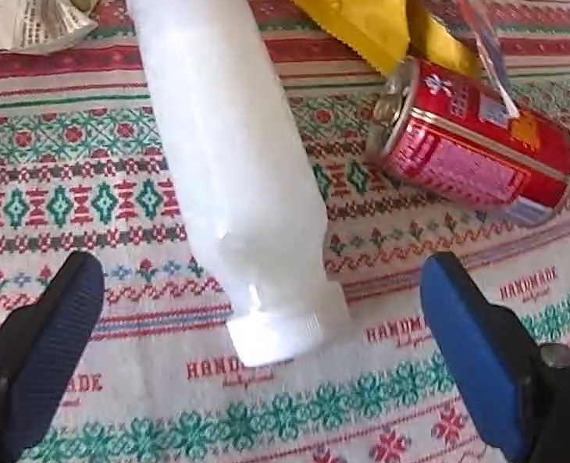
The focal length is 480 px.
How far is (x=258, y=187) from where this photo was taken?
151mm

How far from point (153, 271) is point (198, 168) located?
4.5cm

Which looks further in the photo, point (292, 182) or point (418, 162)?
point (418, 162)

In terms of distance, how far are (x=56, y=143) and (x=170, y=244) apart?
0.062 meters

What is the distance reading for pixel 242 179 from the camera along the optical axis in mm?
150

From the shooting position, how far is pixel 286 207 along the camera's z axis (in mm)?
151

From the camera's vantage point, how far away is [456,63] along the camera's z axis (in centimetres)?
21.3

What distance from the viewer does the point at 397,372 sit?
186 millimetres

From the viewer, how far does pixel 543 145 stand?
6.88 inches

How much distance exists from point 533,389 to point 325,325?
7.9 cm

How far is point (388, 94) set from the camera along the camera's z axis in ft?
0.654

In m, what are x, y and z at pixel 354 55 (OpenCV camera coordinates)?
(0.036, -0.086, 0.226)

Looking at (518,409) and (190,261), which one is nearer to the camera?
(518,409)

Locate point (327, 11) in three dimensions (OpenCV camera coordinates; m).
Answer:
(0.020, -0.100, 0.203)

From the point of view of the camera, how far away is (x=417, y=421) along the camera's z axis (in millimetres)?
182

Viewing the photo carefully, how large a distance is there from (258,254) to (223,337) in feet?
0.145

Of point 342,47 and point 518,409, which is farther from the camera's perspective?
point 342,47

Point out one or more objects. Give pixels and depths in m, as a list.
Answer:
- yellow wrapper [360,1]: 0.199 m
- red can [475,150]: 0.173 m
- white plastic bottle [227,142]: 0.152 m
- printed sachet [30,1]: 0.162 m
